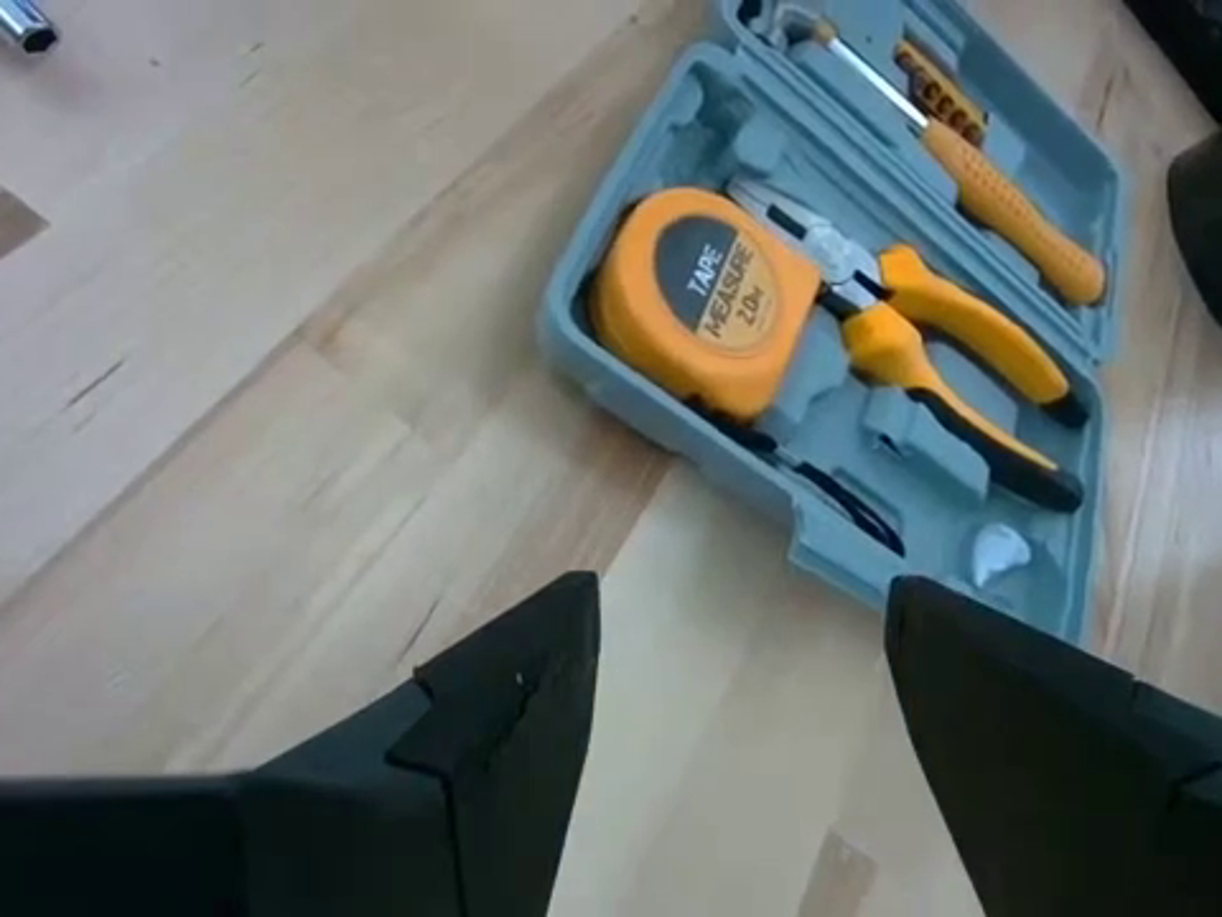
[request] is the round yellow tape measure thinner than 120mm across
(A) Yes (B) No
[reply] (A)
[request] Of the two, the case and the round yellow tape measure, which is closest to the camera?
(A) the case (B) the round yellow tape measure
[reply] (B)
